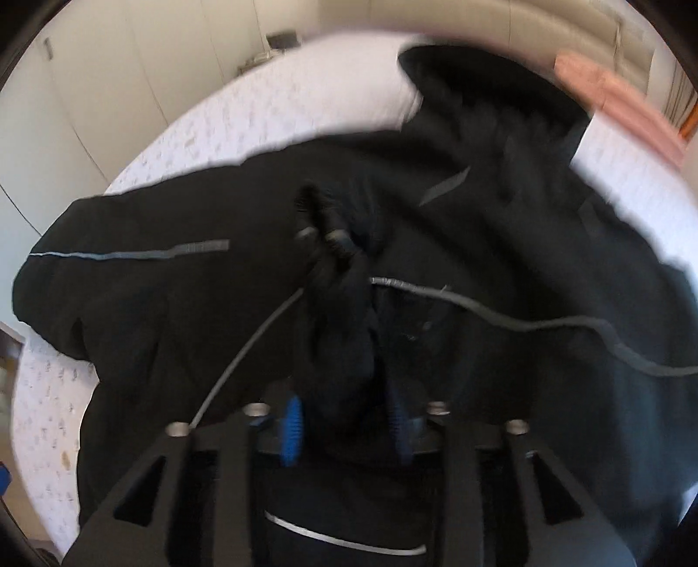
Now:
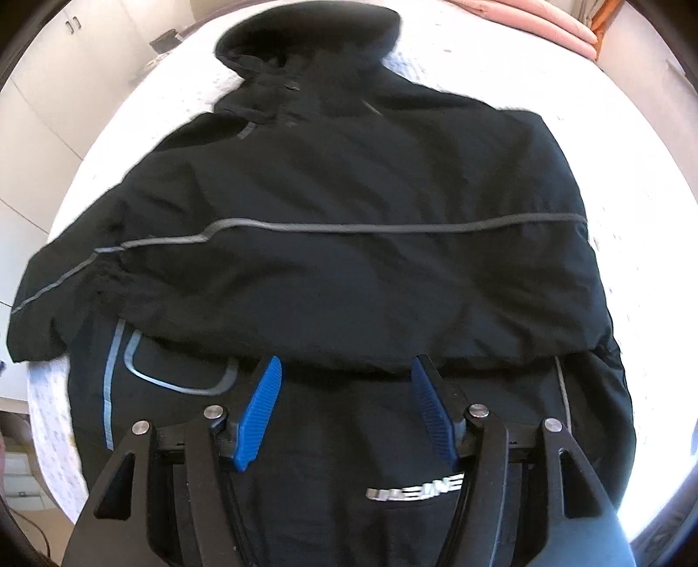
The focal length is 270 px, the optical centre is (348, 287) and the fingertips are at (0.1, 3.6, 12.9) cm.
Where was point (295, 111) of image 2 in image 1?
[524, 185]
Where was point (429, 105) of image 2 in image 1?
[635, 235]
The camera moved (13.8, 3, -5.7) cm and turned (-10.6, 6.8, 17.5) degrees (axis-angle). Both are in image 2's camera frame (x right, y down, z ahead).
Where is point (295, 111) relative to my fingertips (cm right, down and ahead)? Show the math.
Same point in image 1: (524, 185)
Lens distortion: too large to triangulate
Depth by eye: about 22.6 cm
Right of the camera: about -5.4 cm
Down from the camera: about -17.8 cm
From the fingertips = (right, down, depth) - fingertips = (-5.4, -17.8, 22.6) - (0.1, 3.6, 12.9) = (-5.5, -21.4, 9.7) cm
Between the fingers? no
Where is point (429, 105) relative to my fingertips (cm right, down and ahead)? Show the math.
Same point in image 1: (635, 235)
Lens distortion: too large to triangulate
Depth by eye: about 21.2 cm
Right of the camera: about 8.0 cm
Down from the camera: about -17.9 cm
From the fingertips = (right, down, depth) - fingertips = (8.0, -17.9, 21.2) - (0.1, 3.6, 12.9) = (7.9, -21.5, 8.3) cm
Between the fingers? no
